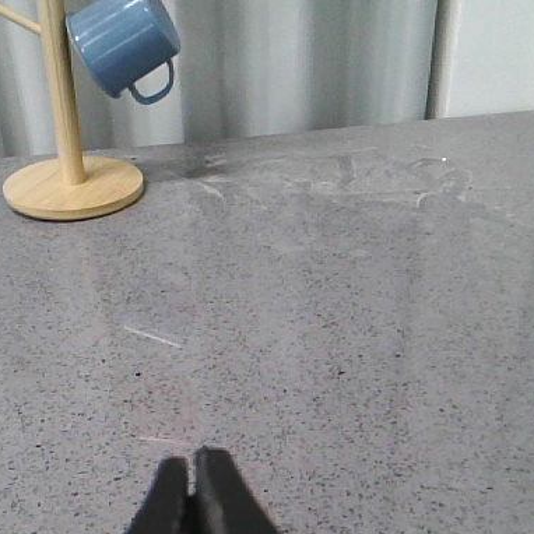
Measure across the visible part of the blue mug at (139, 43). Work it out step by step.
Real size ≈ 7.9 cm
Endpoints: (89, 71), (174, 25)
Apparent size = √((174 − 89)² + (71 − 25)²) = 97 px
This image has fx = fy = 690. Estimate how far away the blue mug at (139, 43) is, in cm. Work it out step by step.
Depth = focal length × real size / apparent size = 690 × 7.9 / 97 = 56.2 cm
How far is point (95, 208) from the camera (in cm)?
57.8
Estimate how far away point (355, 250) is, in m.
0.503
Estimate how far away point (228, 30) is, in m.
0.709
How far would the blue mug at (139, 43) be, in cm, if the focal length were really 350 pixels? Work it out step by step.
Depth = focal length × real size / apparent size = 350 × 7.9 / 97 = 28.5 cm
